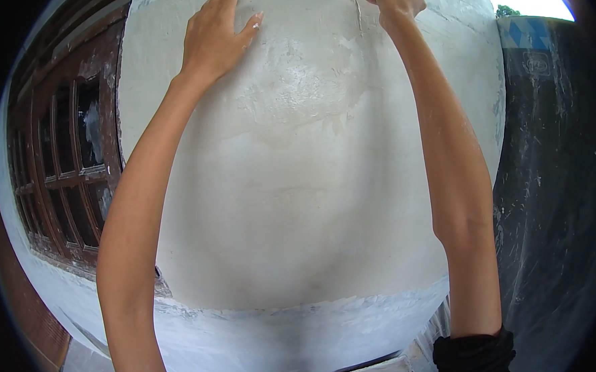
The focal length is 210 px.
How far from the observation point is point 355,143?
312 mm

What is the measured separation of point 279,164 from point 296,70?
143 millimetres

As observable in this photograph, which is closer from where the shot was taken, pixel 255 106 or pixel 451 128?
pixel 451 128

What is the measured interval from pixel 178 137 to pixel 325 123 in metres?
0.203

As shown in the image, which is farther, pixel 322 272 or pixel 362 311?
pixel 362 311

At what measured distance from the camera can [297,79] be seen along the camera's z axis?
0.873 feet

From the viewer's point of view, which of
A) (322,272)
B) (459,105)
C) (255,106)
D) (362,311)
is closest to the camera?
(459,105)

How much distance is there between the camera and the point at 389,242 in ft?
1.287

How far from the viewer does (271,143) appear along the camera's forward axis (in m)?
0.295

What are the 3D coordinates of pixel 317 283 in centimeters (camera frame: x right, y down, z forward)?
(4.1, 20.9, 40.5)

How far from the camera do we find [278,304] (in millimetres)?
415

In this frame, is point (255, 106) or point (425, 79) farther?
point (255, 106)

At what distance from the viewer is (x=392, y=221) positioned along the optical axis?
375 mm

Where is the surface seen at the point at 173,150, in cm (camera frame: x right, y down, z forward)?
(-12.2, -3.5, 17.4)

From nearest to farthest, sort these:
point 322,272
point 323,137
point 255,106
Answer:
1. point 255,106
2. point 323,137
3. point 322,272

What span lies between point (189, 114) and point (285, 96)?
0.142 m

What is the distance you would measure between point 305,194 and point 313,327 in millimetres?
404

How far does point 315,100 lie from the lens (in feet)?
0.920

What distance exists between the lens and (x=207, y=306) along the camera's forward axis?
39.6 centimetres

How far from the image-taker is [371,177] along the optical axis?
336 mm

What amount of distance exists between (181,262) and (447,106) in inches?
18.75

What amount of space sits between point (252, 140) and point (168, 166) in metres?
0.139

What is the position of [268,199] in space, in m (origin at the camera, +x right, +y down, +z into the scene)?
(-0.046, 0.021, 0.321)
